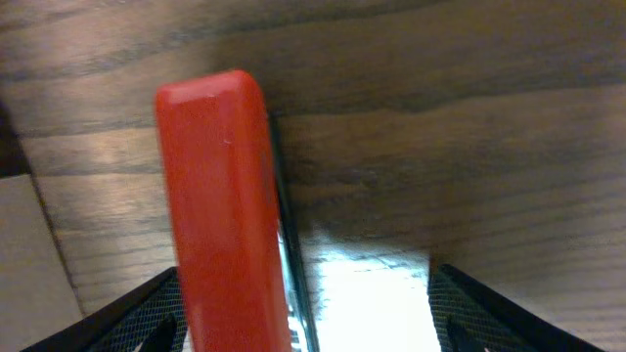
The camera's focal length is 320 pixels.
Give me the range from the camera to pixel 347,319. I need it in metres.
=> That's 0.105 m.
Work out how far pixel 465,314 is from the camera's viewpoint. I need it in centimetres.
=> Pixel 465,314 sits about 7.5 cm away.
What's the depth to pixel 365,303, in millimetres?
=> It's about 102 mm away.
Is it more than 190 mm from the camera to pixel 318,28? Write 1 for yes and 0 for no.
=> 0
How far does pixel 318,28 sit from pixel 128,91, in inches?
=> That's roughly 2.4 in.
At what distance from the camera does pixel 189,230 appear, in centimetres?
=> The depth is 6.8 cm.
